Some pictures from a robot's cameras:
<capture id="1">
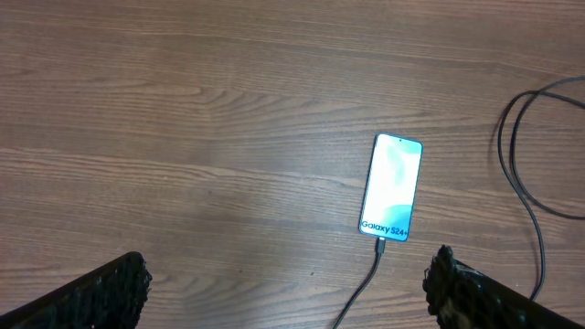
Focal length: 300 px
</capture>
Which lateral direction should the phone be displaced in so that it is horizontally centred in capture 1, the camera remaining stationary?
Left.

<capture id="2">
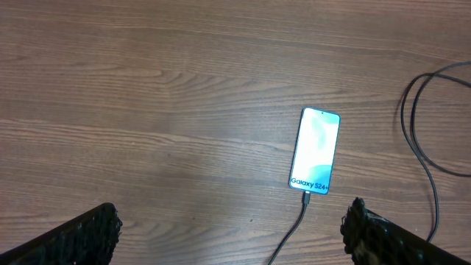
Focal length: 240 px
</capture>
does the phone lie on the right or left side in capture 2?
Right.

